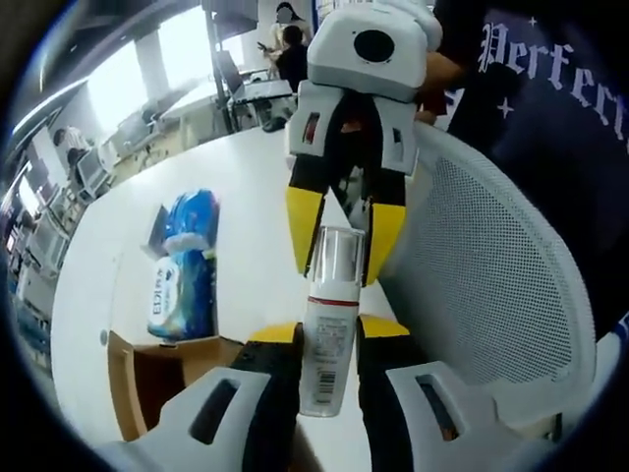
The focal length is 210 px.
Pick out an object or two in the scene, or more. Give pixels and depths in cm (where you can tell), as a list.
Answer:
- white bottle (328, 343): 9.9 cm
- blue soft pack (187, 265): 26.4 cm
- brown cardboard shoe box (147, 375)

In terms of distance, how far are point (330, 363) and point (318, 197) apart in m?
0.093

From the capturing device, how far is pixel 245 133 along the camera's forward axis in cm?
68.0

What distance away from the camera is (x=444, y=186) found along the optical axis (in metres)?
0.220

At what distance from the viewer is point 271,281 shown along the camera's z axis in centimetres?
31.1

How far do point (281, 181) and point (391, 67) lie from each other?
1.315 feet

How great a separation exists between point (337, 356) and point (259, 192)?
16.14 inches

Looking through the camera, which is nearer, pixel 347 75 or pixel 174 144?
pixel 347 75

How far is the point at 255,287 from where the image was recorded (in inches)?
11.98

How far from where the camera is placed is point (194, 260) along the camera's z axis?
0.936ft

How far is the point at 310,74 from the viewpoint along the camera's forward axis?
111 mm

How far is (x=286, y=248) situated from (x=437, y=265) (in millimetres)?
239

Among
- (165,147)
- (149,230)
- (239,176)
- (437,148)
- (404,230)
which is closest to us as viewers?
(437,148)

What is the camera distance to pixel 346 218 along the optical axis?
387 mm

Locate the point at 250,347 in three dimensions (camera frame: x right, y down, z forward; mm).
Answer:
(-33, 55, 79)

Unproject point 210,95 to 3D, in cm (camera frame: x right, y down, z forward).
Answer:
(-108.8, -127.1, 149.7)

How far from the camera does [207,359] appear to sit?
0.727 feet

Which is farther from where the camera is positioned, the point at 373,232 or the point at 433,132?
the point at 433,132
